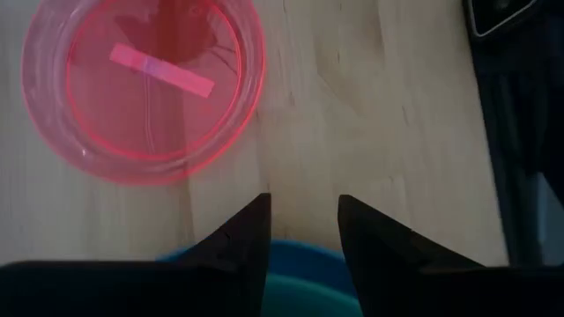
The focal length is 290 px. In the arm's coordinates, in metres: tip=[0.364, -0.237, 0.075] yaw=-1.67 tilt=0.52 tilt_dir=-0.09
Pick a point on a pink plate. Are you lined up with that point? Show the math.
Pink plate: pixel (145, 84)
Going straight down, the gripper lands at: (301, 211)
Error right in the image: about -0.105 m
Error up in the image: about 0.085 m
Image right, in the arm's axes = (cos(yaw), sin(yaw)) = (cos(-1.67), sin(-1.67)) = (-0.099, -0.995)
Image up, in the arm's axes = (-sin(yaw), cos(yaw)) = (0.995, -0.099)
Move = error right * image right + error up * image up = -0.105 * (-0.099, -0.995) + 0.085 * (0.995, -0.099) = (0.095, 0.096) m
New position = tip + move = (0.364, -0.237) + (0.095, 0.096) = (0.459, -0.141) m
Distance to move = sqrt(0.095^2 + 0.096^2) = 0.135 m
Lined up (within 0.02 m)? 0.135 >= 0.02, so no
